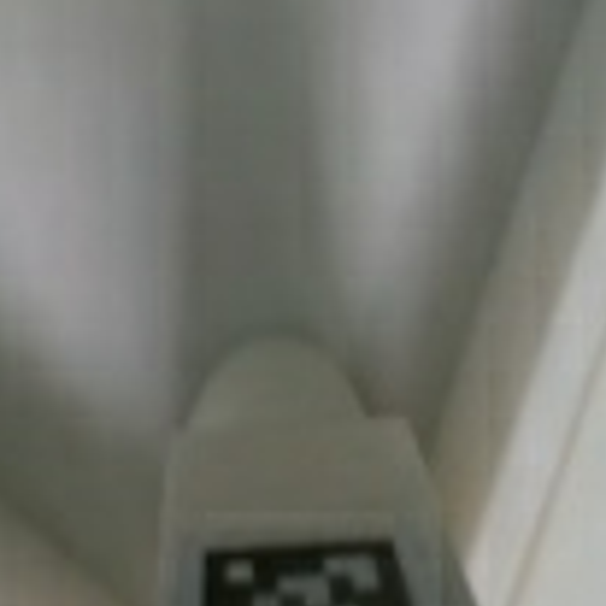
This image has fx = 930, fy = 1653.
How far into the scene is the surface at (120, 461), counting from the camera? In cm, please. 14.1 centimetres
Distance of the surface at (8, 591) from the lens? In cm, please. 12.7 centimetres
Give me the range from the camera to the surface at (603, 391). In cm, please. 12.5 centimetres
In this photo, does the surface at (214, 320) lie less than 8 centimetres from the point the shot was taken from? no
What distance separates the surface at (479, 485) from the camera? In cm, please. 12.9 centimetres
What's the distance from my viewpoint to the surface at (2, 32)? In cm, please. 13.3 centimetres
